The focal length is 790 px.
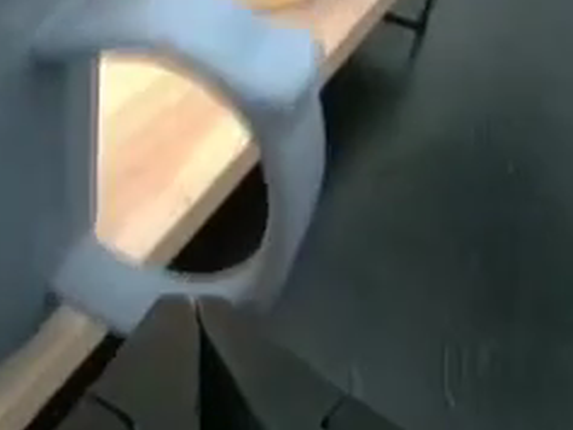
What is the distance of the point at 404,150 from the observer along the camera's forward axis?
28.5 cm

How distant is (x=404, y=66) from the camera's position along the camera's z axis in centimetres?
32.3

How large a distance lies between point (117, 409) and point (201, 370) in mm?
17

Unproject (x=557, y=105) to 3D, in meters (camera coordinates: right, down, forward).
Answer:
(0.099, -0.042, 0.320)

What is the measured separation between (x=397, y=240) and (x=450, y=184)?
0.116 feet

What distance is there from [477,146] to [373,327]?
96 millimetres

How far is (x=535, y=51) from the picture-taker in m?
0.345

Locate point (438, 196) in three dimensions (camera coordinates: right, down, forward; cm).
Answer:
(4.8, -0.6, 27.2)

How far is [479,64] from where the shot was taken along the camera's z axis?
332 mm

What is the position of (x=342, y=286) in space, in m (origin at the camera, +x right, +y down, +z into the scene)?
(0.015, 0.021, 0.237)

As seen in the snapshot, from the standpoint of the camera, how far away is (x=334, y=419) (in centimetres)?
7.2

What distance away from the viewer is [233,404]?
80 millimetres

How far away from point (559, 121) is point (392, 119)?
0.063m

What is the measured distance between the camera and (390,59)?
32.4 cm

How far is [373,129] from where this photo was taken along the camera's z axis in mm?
291

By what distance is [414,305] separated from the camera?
0.778 feet
